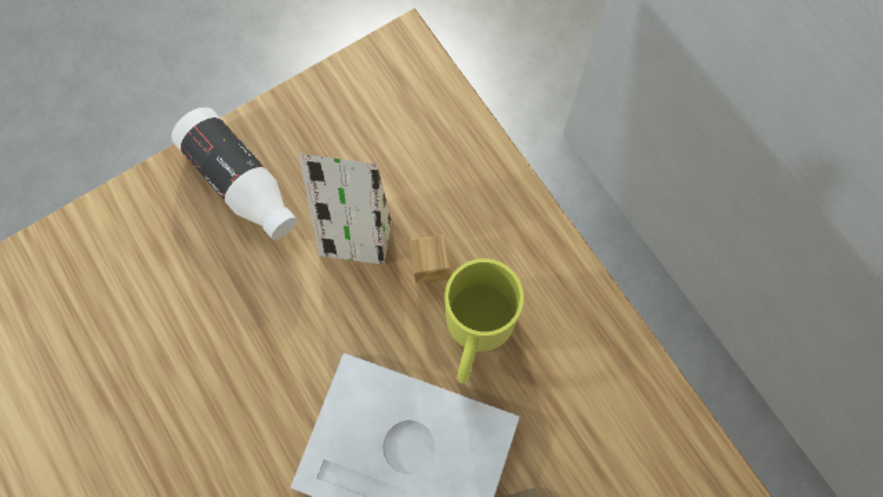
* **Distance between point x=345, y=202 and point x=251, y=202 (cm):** 11
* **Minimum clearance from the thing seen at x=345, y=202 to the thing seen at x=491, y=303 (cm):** 7
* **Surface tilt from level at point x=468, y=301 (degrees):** 0
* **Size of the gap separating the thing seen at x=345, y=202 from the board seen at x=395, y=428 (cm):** 9
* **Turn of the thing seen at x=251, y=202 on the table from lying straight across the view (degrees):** 48
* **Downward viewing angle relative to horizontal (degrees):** 74
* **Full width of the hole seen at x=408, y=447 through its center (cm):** 5
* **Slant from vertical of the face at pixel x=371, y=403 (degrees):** 90
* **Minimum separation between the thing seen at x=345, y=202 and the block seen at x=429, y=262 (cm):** 2
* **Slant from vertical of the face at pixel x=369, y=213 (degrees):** 17
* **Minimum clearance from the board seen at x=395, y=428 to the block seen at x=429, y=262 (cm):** 9
